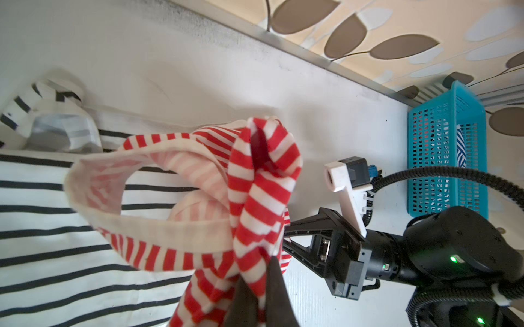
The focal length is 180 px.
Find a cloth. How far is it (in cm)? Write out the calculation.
Position in the image: (44, 120)
Edges: (50, 79), (50, 150)
Size in the image = 150 - 79 = 71 px
True size ~ 6.1 cm
Distance from the camera = focal length * true size / size in the image = 180 * 6.1 / 71 = 15.5 cm
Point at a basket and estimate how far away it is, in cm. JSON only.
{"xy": [435, 193], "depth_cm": 43.8}
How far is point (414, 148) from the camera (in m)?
0.49
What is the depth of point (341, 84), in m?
0.38
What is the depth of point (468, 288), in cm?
19.1
